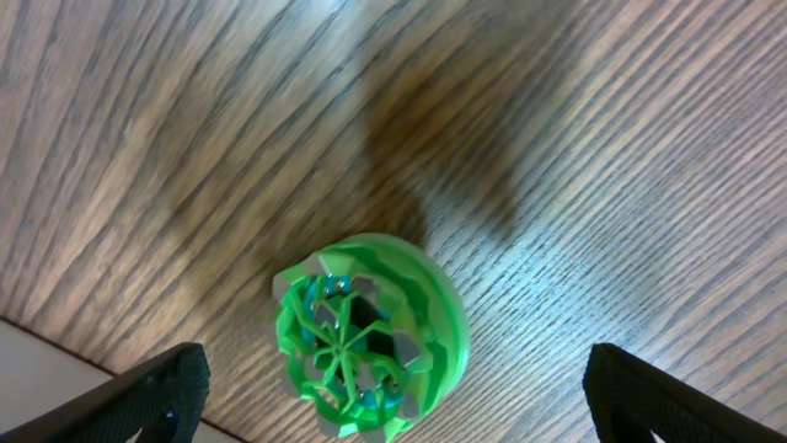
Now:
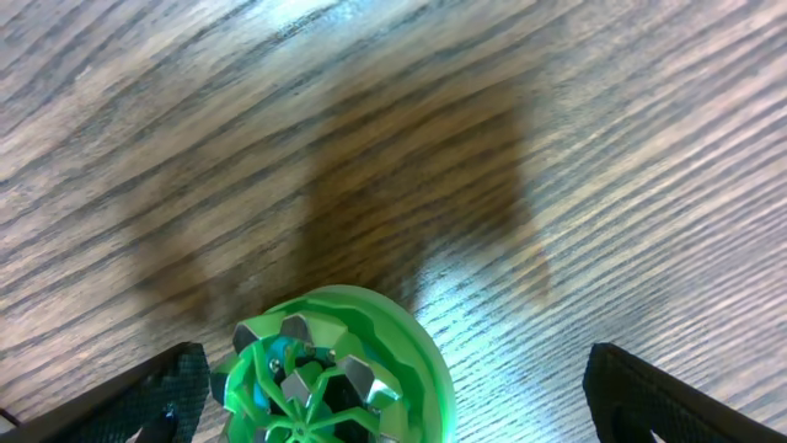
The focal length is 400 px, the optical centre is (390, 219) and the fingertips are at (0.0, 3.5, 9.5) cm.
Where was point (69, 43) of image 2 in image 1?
[112, 108]
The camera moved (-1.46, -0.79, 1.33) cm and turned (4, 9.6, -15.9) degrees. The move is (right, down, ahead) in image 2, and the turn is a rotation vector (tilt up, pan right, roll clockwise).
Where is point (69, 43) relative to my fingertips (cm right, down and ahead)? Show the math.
Same point in image 1: (112, 108)
Lens distortion: small
Without the rotation = (112, 108) rotated by (-4, -9.6, 15.9) degrees = (53, 35)
Parallax in x = 53 - 69 = -16 px
Pixels from centre = 53 - 390 = -337 px
Depth = (focal length * move right - pixels from centre * move ahead) / parallax = (400 * (-1.46) - (-337) * 1.33) / (-16) = (-584 - (-448.21)) / (-16) = -135.79 / (-16) = 8.5 cm
Right of the camera = (x - centre x) * depth / focal length = (69 - 390) * 8.5 / 400 = -6.8 cm
Down from the camera = (y - centre y) * depth / focal length = (43 - 219) * 8.5 / 400 = -3.7 cm
Offset = (right, down, depth) - fingertips = (-6.8, -3.7, 8.5) - (0.0, 3.5, 9.5) = (-6.8, -7.2, -1.0) cm
Would closing now pinch that exact spot? no
